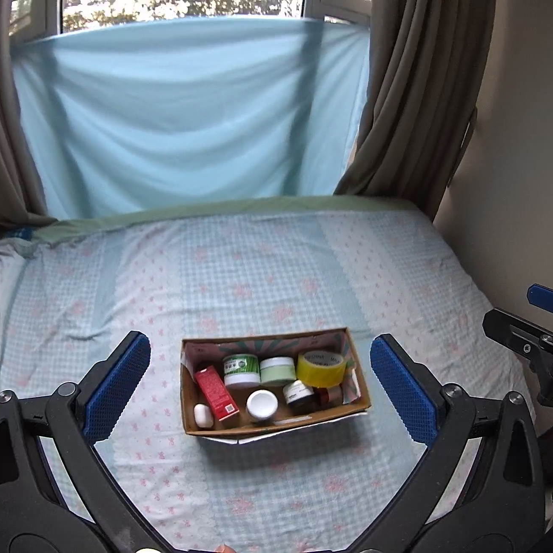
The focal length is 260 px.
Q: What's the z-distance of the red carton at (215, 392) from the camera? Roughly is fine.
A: ~43 centimeters.
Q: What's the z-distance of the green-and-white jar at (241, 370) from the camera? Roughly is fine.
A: ~44 centimeters.
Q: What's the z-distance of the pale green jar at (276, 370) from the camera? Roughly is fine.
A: ~45 centimeters.
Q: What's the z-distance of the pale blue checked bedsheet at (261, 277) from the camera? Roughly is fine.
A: ~66 centimeters.
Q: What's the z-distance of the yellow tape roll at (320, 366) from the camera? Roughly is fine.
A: ~43 centimeters.
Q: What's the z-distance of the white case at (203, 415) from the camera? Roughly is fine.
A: ~39 centimeters.
